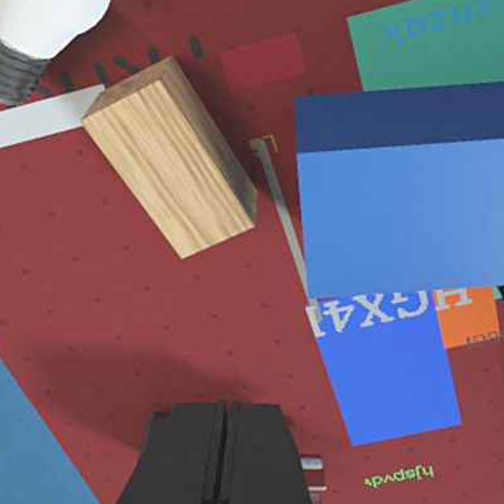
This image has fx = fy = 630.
Left or right: which way must the jaws travel to line up with the block at (x=477, y=184)? Answer: right
For alignment with the bulb, how much vertical motion in the tool frame does the gripper need? A rough figure will do. Answer: up 2 inches
gripper cam: up or down to line up with the block at (x=173, y=158)? Answer: up
Would the jaws have to travel up or down in the wrist-cam image to be aimed directly at the block at (x=477, y=184)? Answer: up
Where does the spot at pixel (x=412, y=425) sit laterally compared with the fingertips? A rough figure will do. Answer: right 2 inches
In the wrist cam, what up/down offset separates the end effector's pointing axis from the spot at pixel (x=412, y=425)? A rough figure will do. Answer: down 4 inches
